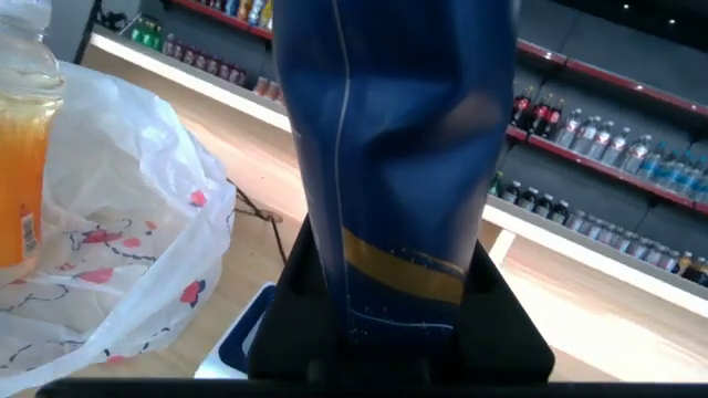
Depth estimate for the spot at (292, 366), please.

Around 2.5 inches

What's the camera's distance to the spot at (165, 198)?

Around 15.7 inches

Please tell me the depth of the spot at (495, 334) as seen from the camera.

Around 2.7 inches

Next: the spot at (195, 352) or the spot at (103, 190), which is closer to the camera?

The spot at (195, 352)

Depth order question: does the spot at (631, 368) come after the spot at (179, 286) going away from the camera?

Yes

